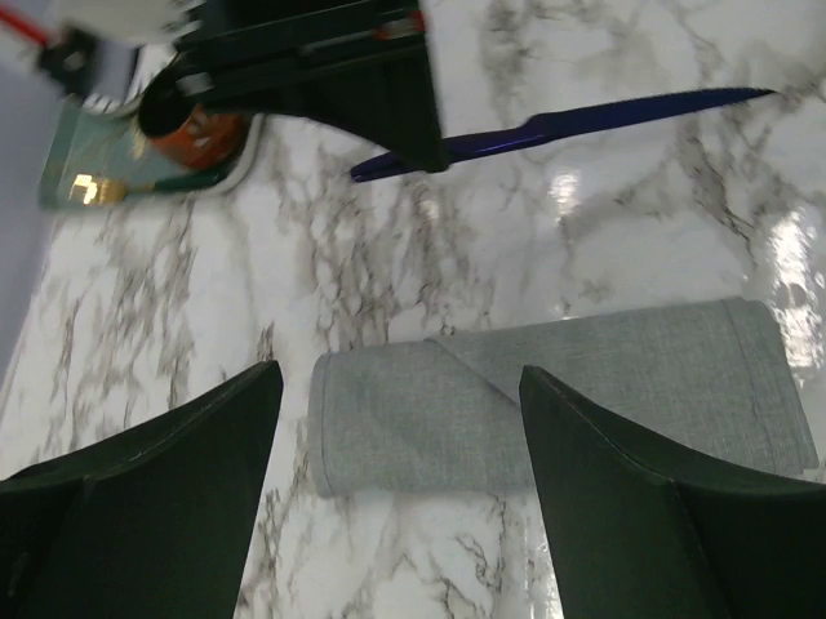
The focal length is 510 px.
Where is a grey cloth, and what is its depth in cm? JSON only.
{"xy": [411, 418], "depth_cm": 29.5}
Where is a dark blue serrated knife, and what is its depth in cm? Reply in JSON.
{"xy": [558, 125], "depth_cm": 26.4}
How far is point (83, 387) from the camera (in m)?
0.464
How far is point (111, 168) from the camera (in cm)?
52.7
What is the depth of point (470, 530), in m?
0.288
